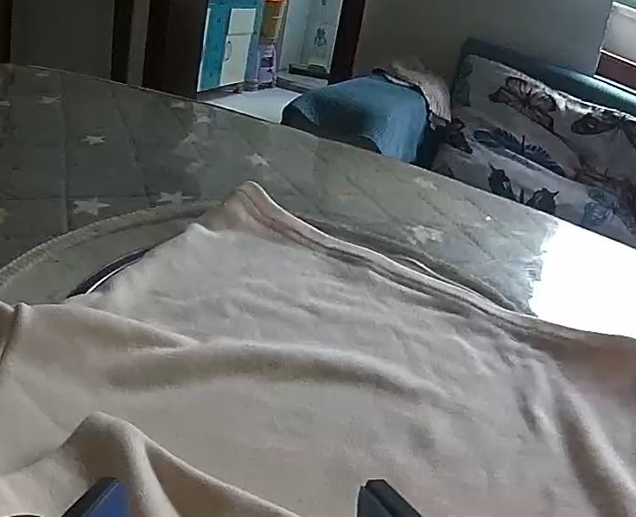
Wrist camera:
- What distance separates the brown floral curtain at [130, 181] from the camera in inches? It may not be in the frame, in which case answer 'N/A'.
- N/A
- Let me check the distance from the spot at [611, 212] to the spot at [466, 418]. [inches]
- 59.0 inches.
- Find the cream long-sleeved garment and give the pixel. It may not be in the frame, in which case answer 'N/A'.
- [292, 343]
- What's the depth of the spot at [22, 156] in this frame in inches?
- 17.9 inches.
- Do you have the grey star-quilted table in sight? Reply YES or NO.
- YES.
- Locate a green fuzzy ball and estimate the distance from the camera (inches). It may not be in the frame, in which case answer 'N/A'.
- N/A
